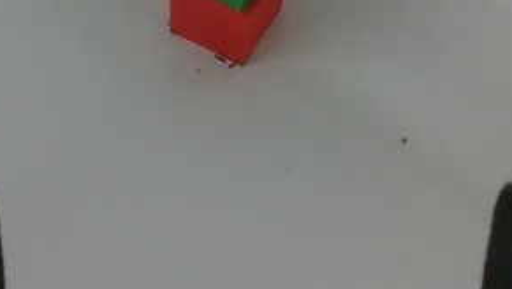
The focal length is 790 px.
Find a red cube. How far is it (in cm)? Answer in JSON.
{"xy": [226, 30], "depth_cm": 44.6}
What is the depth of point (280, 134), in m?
0.444
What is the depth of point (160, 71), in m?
0.464
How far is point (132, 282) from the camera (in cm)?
40.0
